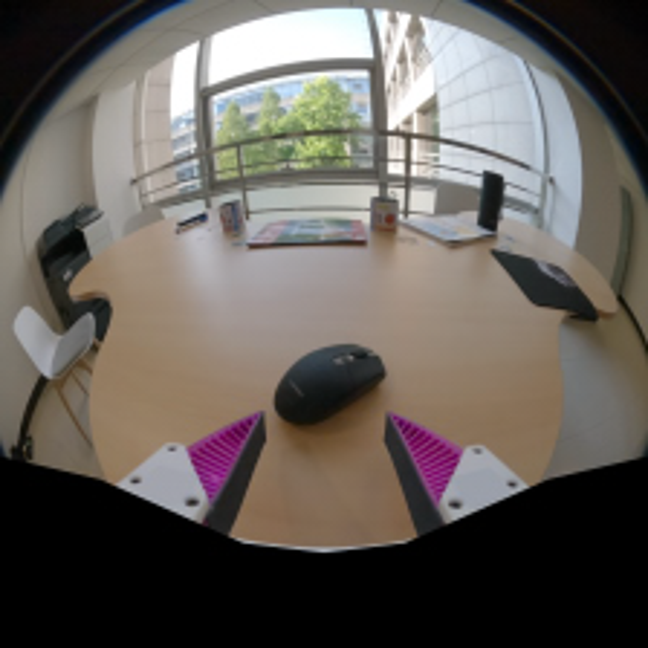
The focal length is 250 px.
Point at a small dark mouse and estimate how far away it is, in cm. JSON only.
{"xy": [325, 380], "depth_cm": 20.7}
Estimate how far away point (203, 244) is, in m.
0.620
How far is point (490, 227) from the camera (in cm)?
67.3
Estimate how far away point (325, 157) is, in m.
1.621
